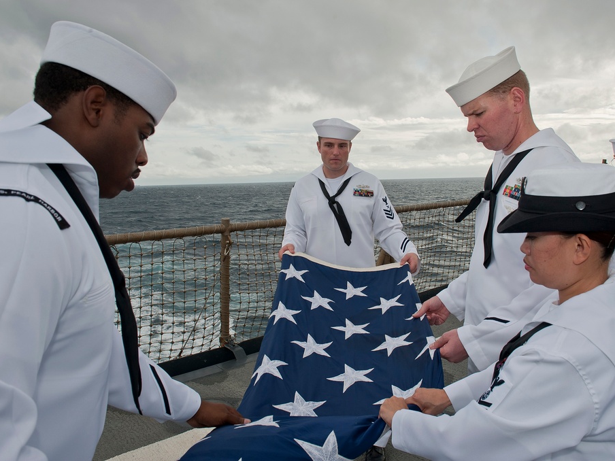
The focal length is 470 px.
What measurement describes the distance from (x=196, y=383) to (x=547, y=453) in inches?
115

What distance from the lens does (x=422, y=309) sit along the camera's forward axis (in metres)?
2.78

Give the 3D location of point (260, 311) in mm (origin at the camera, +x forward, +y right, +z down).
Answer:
(12736, -1259, 2184)

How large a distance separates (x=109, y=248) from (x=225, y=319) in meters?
3.19

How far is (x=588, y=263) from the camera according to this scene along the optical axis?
135 cm

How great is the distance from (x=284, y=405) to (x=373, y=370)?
547 mm

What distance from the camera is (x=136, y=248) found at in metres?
20.8

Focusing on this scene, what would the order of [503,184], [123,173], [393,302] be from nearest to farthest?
[123,173] → [503,184] → [393,302]

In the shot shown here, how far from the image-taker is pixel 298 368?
2.49 metres

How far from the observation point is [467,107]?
229cm

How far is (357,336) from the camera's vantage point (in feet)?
9.14

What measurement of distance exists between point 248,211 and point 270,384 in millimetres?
47589

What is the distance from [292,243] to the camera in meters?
3.83

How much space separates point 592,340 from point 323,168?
10.5 feet

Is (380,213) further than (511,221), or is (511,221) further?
(380,213)

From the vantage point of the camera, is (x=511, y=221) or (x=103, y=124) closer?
(x=103, y=124)

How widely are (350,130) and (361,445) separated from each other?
9.41 ft

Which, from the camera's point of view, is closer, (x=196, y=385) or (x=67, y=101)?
(x=67, y=101)

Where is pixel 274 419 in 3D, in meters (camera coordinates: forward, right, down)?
(1.92, -0.13, 0.77)

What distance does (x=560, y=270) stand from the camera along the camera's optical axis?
1371mm

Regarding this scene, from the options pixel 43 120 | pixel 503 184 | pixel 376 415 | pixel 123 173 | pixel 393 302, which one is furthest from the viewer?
pixel 393 302

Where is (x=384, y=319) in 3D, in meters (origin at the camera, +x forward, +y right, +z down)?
(2.94, 0.48, 0.56)

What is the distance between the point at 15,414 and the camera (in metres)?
0.88
